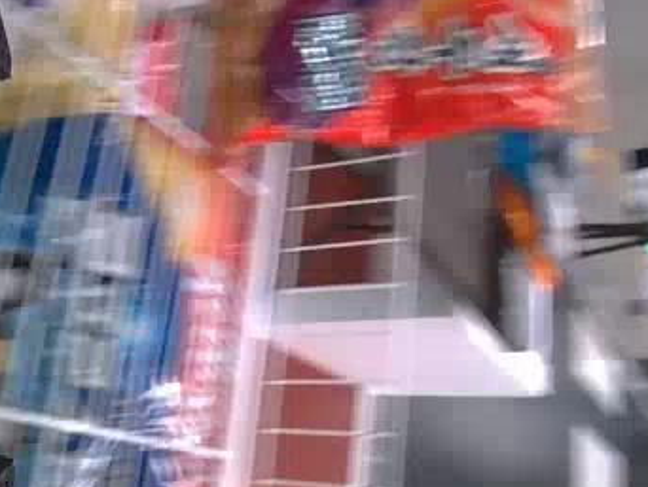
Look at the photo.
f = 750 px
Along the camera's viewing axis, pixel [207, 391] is 16.4 inches out.
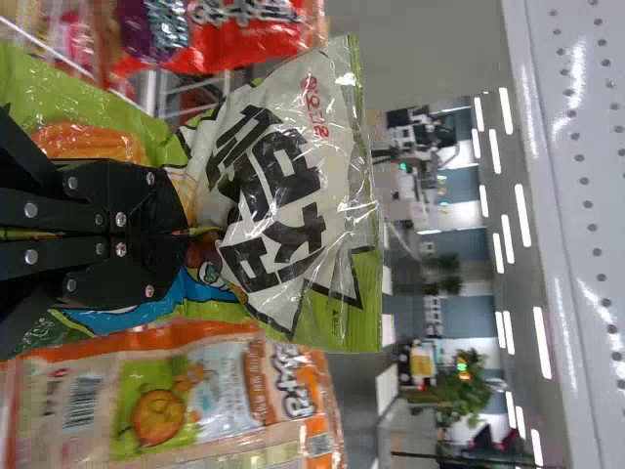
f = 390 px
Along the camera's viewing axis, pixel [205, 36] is 13.3 inches out.
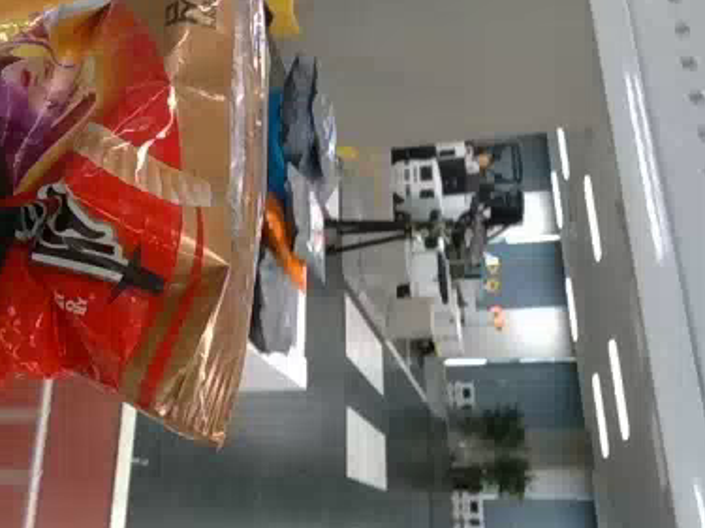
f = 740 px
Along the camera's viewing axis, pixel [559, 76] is 80.7 inches out.
